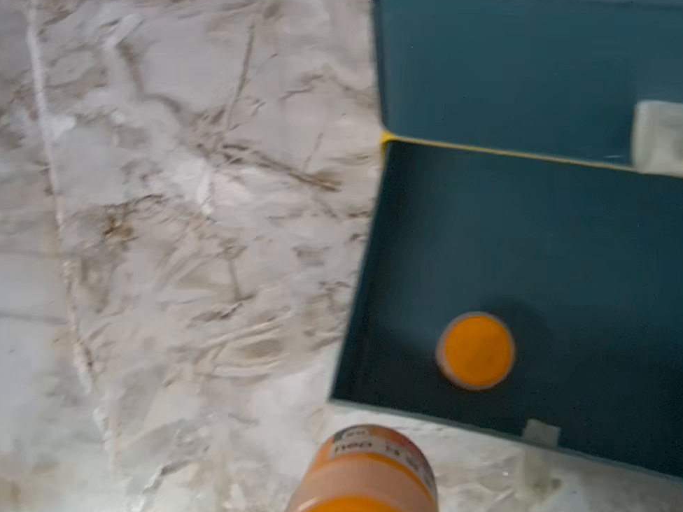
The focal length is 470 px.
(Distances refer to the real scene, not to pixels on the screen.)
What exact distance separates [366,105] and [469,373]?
0.168 m

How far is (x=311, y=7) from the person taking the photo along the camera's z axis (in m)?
0.324

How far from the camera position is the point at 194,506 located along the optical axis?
24.0cm

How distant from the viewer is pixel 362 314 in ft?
0.760

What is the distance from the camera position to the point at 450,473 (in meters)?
0.230

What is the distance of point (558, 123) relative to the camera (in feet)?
0.558

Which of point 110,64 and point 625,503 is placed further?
point 110,64

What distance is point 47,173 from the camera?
31.1cm

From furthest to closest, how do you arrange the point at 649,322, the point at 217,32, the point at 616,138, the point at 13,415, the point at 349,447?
the point at 217,32 → the point at 13,415 → the point at 649,322 → the point at 616,138 → the point at 349,447

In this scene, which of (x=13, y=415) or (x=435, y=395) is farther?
(x=13, y=415)

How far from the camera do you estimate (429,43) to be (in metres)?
0.148

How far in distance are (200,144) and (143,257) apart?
0.243 ft

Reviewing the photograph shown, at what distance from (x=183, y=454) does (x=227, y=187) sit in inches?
5.72

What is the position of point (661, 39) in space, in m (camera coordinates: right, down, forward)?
(0.087, -0.054, 0.130)

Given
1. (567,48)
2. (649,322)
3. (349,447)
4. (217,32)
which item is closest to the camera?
(349,447)

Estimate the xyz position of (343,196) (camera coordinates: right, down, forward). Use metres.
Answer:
(0.002, -0.031, 0.282)

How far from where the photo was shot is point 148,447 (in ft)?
0.826

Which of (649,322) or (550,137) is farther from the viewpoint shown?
(649,322)

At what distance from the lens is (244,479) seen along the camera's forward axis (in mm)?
241

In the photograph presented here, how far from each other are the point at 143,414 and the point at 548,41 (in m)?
0.249

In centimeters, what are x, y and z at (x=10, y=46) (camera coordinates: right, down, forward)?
(-22.6, -13.2, 34.4)

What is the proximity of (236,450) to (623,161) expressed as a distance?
0.220m

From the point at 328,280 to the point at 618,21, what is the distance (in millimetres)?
177
